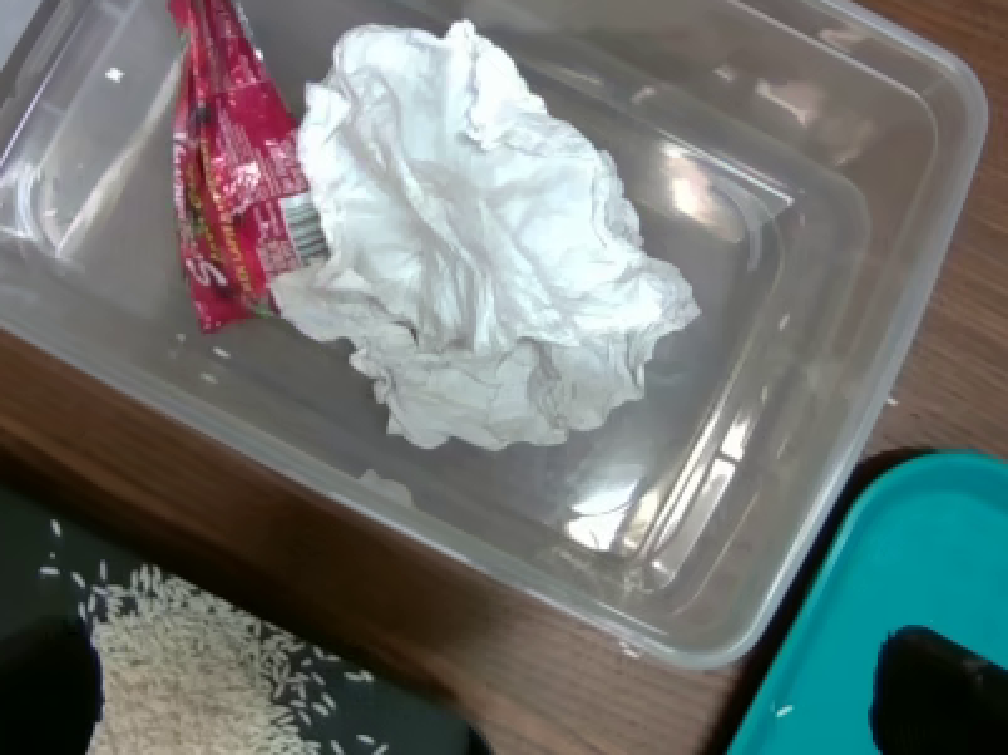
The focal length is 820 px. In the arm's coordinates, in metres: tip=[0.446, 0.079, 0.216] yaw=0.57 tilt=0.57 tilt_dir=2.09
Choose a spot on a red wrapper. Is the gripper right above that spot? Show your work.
Red wrapper: pixel (244, 206)
Spot straight below the gripper: (465, 526)
Error right in the picture ≈ -0.082 m
Error up in the picture ≈ 0.115 m
Picture right, in the arm's axes = (cos(yaw), sin(yaw)) = (cos(0.57), sin(0.57)) = (0.842, 0.540)
Picture up, in the arm's axes = (-sin(yaw), cos(yaw)) = (-0.540, 0.842)
Move = error right * picture right + error up * picture up = -0.082 * (0.842, 0.540) + 0.115 * (-0.540, 0.842) = (-0.131, 0.053) m
Target = tip + move = (0.446, 0.079) + (-0.131, 0.053) = (0.315, 0.132) m
Distance to move = sqrt((-0.131)^2 + 0.053^2) = 0.141 m
Lined up (within 0.02 m)? 0.141 >= 0.02, so no
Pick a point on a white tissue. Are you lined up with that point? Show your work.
White tissue: pixel (495, 294)
Spot straight below the gripper: (465, 526)
Error right in the picture ≈ 0.009 m
Error up in the picture ≈ 0.082 m
Picture right, in the arm's axes = (cos(yaw), sin(yaw)) = (cos(0.57), sin(0.57)) = (0.842, 0.540)
Picture up, in the arm's axes = (-sin(yaw), cos(yaw)) = (-0.540, 0.842)
Move = error right * picture right + error up * picture up = 0.009 * (0.842, 0.540) + 0.082 * (-0.540, 0.842) = (-0.037, 0.074) m
Target = tip + move = (0.446, 0.079) + (-0.037, 0.074) = (0.409, 0.153) m
Distance to move = sqrt((-0.037)^2 + 0.074^2) = 0.083 m
Lined up (within 0.02 m)? 0.083 >= 0.02, so no
